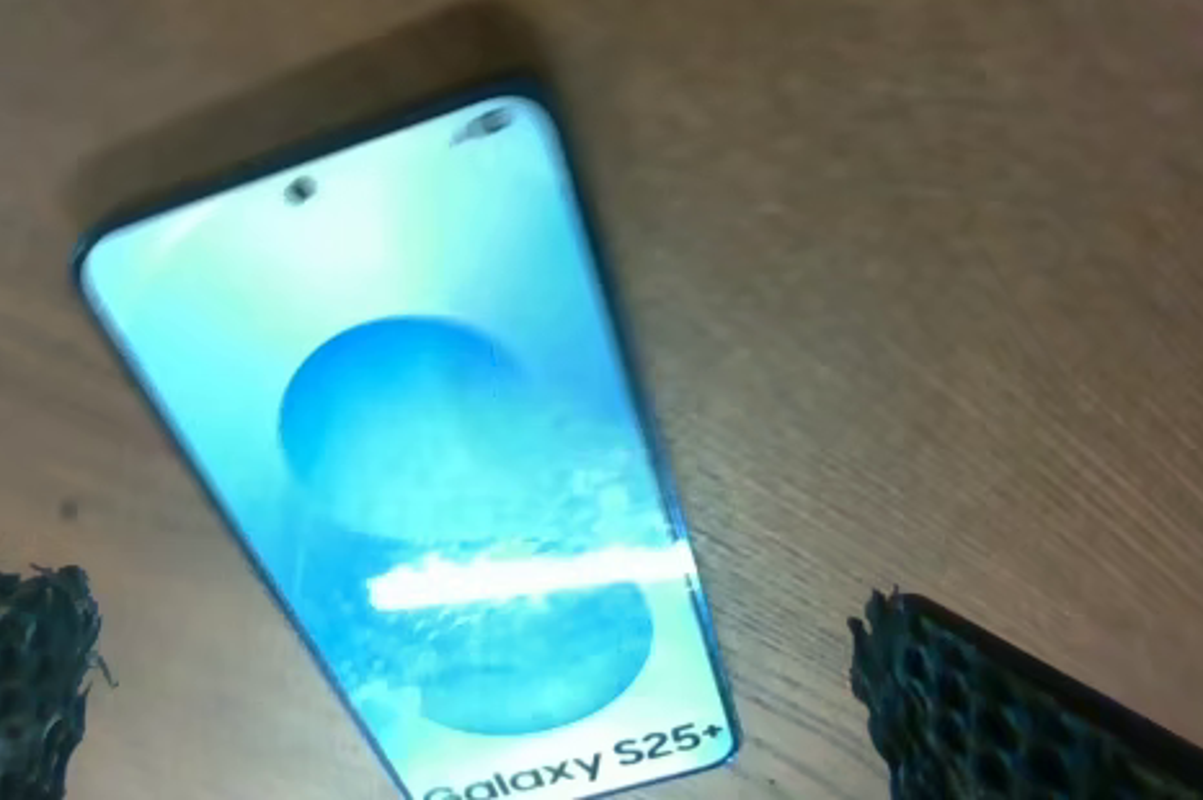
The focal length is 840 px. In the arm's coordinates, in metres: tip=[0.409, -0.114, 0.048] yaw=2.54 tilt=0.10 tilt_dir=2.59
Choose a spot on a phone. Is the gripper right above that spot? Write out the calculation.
Phone: at (349, 305)
Going straight down, the gripper lands at: (459, 415)
Gap right in the image ≈ -0.017 m
Gap up in the image ≈ 0.019 m
Image right, in the arm's axes = (cos(yaw), sin(yaw)) = (cos(2.54), sin(2.54)) = (-0.824, 0.566)
Image up, in the arm's axes = (-sin(yaw), cos(yaw)) = (-0.566, -0.824)
Move = gap right · image right + gap up · image up = -0.017 · (-0.824, 0.566) + 0.019 · (-0.566, -0.824) = (0.003, -0.025) m
Goal = tip + move = (0.409, -0.114) + (0.003, -0.025) = (0.412, -0.139) m
Distance to move = √(0.003² + (-0.025)²) = 0.025 m
Lined up (within 0.02 m)? 0.025 ≥ 0.02, so no
